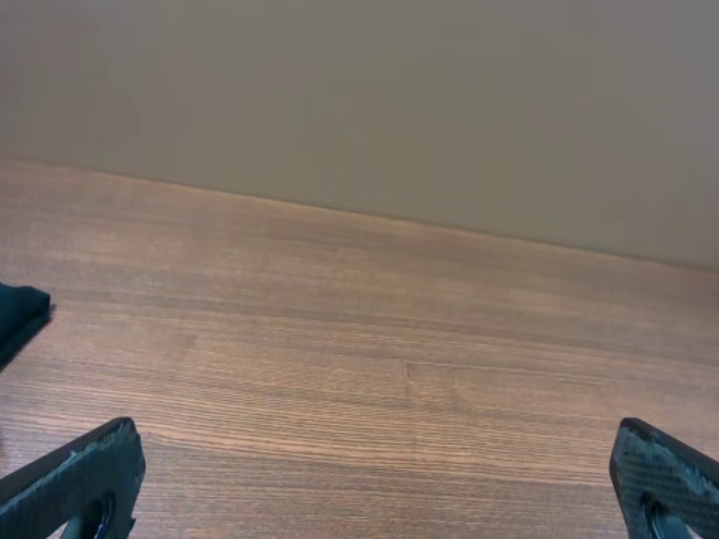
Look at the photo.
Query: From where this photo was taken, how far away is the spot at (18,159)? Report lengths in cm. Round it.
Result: Approx. 58 centimetres
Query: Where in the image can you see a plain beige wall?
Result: (426,105)
